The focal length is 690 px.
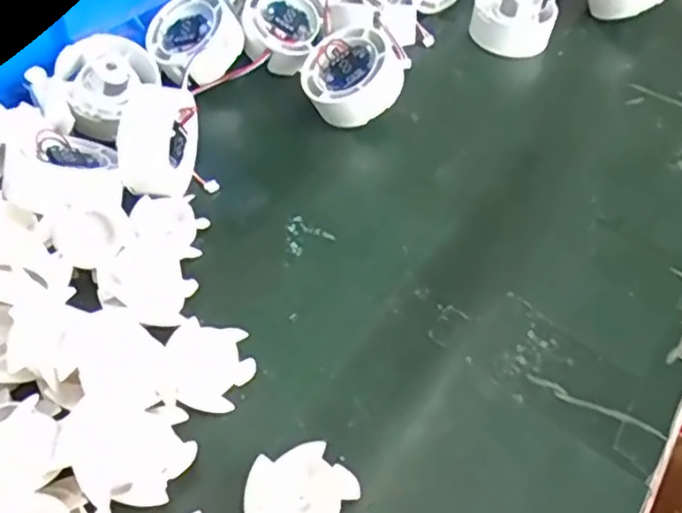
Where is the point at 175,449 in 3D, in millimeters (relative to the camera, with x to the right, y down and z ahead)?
(-64, 74, 266)

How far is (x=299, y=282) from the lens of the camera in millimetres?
330

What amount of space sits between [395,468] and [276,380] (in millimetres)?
62

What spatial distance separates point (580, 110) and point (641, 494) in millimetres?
240

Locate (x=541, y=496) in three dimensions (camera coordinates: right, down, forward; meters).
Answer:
(0.077, 0.092, 0.265)

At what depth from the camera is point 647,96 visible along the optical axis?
434mm

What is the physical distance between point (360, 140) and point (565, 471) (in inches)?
8.49

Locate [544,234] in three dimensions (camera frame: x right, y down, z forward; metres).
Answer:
(0.106, -0.011, 0.359)

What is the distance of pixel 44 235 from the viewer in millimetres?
311

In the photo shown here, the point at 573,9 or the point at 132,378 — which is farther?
the point at 573,9

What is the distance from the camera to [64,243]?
0.312 metres

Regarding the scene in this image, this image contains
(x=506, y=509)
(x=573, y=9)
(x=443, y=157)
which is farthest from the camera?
(x=573, y=9)

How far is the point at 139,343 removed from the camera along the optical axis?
0.923 feet

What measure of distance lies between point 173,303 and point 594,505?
0.635 ft

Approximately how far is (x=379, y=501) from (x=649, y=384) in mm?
131

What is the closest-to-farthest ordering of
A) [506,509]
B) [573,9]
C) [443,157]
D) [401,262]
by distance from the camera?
[506,509], [401,262], [443,157], [573,9]

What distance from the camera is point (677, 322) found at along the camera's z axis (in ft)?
1.053

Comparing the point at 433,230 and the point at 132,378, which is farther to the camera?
the point at 433,230

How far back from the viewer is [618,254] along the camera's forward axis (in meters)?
0.352

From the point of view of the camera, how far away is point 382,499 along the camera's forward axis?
0.261 meters

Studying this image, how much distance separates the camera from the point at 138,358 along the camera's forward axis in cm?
27.8

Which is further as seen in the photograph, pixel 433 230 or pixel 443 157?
pixel 443 157
